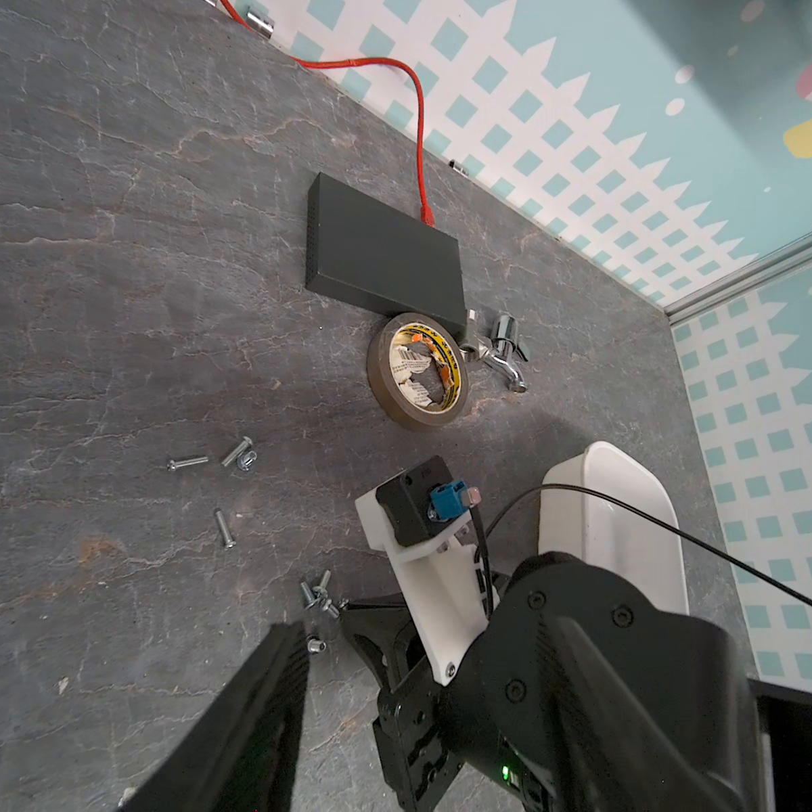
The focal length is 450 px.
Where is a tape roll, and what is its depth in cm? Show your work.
Pixel: (416, 359)
Opposite edges: (383, 329), (454, 418)
Apparent span = √((454 − 383)² + (418 − 329)²) = 114 px
Physical span ≈ 9.6 cm
Depth = focal length × physical span / apparent span = 450 × 9.6 / 114 = 37.9 cm
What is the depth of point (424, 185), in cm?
52.1
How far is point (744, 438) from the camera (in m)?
0.76
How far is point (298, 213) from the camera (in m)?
0.39
